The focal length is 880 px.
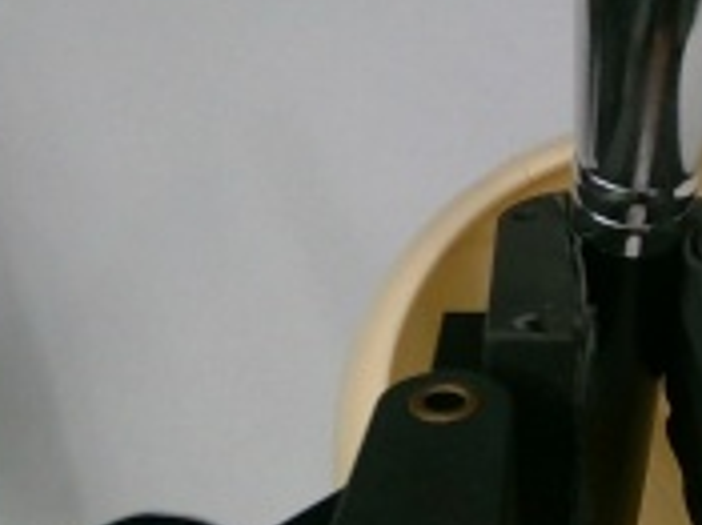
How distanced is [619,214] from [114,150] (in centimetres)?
27.9

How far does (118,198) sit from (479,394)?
271 mm

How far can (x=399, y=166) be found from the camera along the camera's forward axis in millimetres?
284

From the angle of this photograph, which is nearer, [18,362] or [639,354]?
[639,354]

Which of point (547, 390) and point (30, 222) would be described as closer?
point (547, 390)

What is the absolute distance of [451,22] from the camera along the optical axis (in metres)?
0.307

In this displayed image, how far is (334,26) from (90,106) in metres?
0.099

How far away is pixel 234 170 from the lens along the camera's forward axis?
0.310 metres

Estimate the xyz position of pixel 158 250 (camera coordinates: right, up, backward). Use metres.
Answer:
(-0.061, 0.005, -0.306)

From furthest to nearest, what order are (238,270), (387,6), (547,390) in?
1. (387,6)
2. (238,270)
3. (547,390)

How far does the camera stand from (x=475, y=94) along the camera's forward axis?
0.940 ft

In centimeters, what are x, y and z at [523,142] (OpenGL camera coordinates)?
(5.4, 3.8, -26.9)

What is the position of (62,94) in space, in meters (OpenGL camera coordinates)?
(-0.110, 0.066, -0.365)

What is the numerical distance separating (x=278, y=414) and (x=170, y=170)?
4.23 inches

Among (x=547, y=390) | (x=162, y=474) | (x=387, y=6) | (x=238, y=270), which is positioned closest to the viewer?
(x=547, y=390)

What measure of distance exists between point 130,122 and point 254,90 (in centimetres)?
4.9

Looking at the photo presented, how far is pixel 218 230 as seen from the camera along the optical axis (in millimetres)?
300

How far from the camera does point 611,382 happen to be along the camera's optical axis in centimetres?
9.1

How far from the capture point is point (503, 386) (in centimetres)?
7.1

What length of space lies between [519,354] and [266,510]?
0.606 ft

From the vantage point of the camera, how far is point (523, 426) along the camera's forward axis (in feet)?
0.242

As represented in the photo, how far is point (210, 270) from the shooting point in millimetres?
293

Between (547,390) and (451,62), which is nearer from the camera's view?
(547,390)
